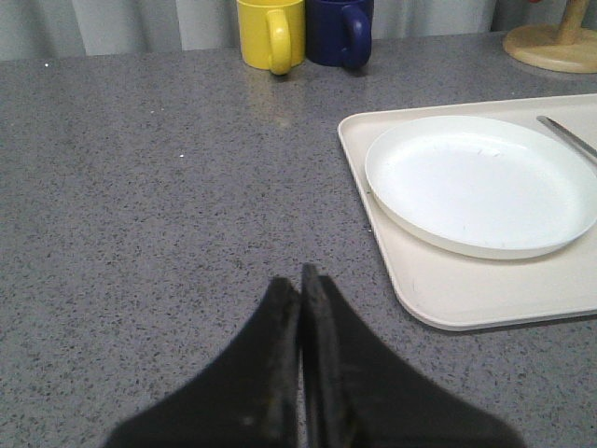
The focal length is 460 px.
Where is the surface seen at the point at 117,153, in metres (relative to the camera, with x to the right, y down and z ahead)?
(-0.179, -0.049, 0.451)

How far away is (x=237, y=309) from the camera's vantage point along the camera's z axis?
0.301m

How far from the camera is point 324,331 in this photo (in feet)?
0.299

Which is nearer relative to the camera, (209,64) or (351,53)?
(351,53)

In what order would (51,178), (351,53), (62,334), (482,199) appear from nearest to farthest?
(62,334) < (482,199) < (51,178) < (351,53)

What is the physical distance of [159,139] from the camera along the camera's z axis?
47.1 cm

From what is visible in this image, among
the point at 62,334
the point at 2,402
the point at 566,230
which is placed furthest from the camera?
the point at 566,230

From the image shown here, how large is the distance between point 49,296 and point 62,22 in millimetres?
469

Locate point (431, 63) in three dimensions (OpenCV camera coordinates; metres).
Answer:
(0.175, -0.186, 0.609)

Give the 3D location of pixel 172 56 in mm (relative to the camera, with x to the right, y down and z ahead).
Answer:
(-177, -204, 641)

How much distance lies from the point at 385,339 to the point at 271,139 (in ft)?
0.823

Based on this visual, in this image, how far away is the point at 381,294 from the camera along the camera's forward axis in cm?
31.0

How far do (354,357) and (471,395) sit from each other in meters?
0.211

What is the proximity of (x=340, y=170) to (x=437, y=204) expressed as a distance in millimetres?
95

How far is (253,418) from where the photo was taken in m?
0.060

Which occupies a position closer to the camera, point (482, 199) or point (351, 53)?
point (482, 199)

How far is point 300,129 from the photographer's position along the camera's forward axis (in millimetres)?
481

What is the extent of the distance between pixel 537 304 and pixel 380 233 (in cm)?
11.2

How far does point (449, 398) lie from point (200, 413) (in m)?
0.035

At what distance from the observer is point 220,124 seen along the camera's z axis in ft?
1.616

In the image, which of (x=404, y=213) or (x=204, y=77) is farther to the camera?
(x=204, y=77)

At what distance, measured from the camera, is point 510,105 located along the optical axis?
499 millimetres

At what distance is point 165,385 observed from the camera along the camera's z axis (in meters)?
0.262
